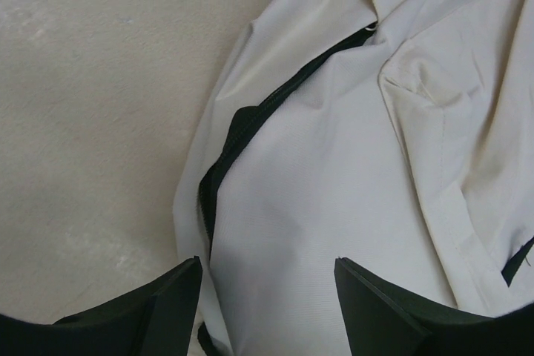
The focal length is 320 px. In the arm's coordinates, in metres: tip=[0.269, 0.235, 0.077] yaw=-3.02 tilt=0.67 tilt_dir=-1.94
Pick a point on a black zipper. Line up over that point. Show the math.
Black zipper: at (239, 137)
Going straight down, the gripper lands at: (267, 260)
Error right in the picture ≈ -0.012 m
Error up in the picture ≈ 0.056 m
Picture right, in the arm's axes = (cos(yaw), sin(yaw)) = (cos(-3.02), sin(-3.02)) = (-0.993, -0.121)
Picture up, in the arm's axes = (-sin(yaw), cos(yaw)) = (0.121, -0.993)
Move = error right × picture right + error up × picture up = -0.012 × (-0.993, -0.121) + 0.056 × (0.121, -0.993) = (0.019, -0.054) m
Goal = tip + move = (0.269, 0.235) + (0.019, -0.054) = (0.288, 0.181) m
Distance to move = √(0.019² + (-0.054)²) = 0.057 m
Lined up to begin with (within 0.02 m)? 0.057 ≥ 0.02, so no
